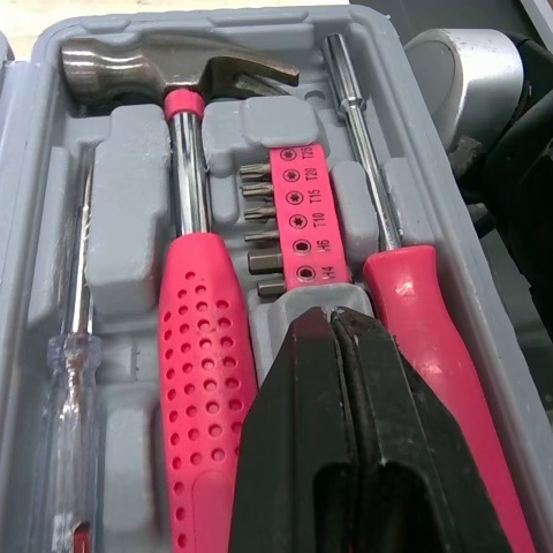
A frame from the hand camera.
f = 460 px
Do you know how wide the pink bit holder at 301,213 is?
15 millimeters
The hammer at 180,73 is how far from the pink bit holder at 301,213?
64 millimeters
How far does the camera sit from the hammer at 180,73?
140 millimeters
what is distance of the pink-handled screwdriver at 427,336 to the camera
104 millimeters
